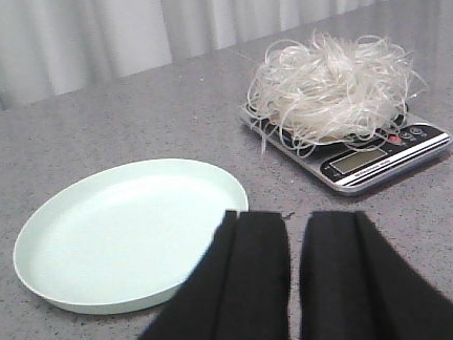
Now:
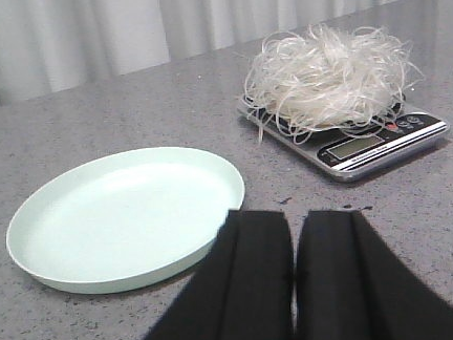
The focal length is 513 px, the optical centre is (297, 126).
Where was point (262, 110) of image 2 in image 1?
[265, 121]
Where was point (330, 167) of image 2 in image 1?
[333, 182]
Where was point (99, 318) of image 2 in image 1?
[106, 339]
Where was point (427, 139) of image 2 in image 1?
[430, 152]
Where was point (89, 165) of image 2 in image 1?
[94, 177]
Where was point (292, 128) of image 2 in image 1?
[295, 141]
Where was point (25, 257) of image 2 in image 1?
[32, 275]
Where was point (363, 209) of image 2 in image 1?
hidden
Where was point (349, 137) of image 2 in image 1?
[352, 151]
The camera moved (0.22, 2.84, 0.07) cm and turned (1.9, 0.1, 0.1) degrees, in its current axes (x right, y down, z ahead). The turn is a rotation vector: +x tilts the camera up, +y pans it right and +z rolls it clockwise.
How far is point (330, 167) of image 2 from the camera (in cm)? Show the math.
Same point in image 1: (333, 182)
Lens distortion: small
Corrected for the turn = (333, 182) rotated by (-1.9, -0.1, -0.1) degrees = (332, 199)
Shift in y = 199 - 167 = 32 px
Pixels from centre = 199 - 126 = 73 px
Depth = (focal length × move down - pixels from centre × move ahead) / shift = (513 × 2.84 - 73 × 0.07) / 32 = (1456.92 - 5.11) / 32 = 1451.81 / 32 = 45.4 cm
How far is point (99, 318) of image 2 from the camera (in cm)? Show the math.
Same point in image 1: (106, 339)
Lens distortion: small
Corrected for the turn = (106, 339) rotated by (-1.9, -0.1, -0.1) degrees = (103, 360)
Shift in y = 360 - 318 = 42 px
Pixels from centre = 360 - 126 = 234 px
Depth = (focal length × move down - pixels from centre × move ahead) / shift = (513 × 2.84 - 234 × 0.07) / 42 = (1456.92 - 16.38) / 42 = 1440.54 / 42 = 34.3 cm
